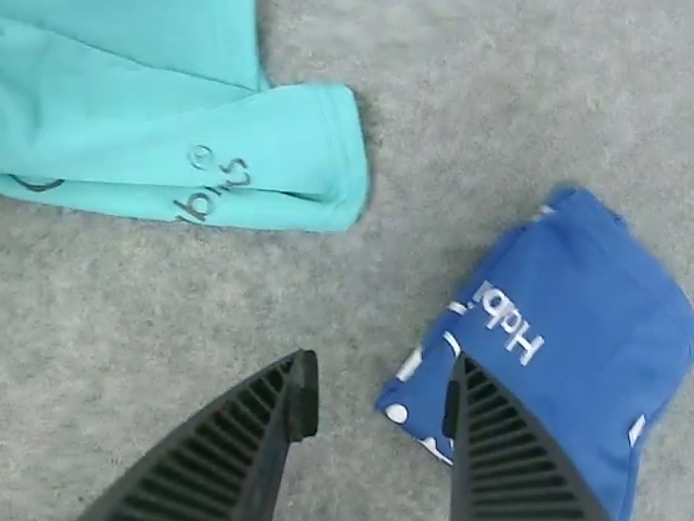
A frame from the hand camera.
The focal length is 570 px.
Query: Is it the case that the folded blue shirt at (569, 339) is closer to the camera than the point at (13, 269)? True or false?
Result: false
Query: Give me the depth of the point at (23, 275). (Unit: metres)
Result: ~0.274 m
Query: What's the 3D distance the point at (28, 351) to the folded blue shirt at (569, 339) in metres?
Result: ~0.281 m
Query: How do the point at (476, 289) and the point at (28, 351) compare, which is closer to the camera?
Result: the point at (28, 351)
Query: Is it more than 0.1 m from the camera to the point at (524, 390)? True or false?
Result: true
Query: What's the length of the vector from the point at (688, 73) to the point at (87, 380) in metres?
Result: ~0.402 m
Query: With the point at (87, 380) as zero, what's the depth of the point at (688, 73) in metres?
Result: ~0.094 m
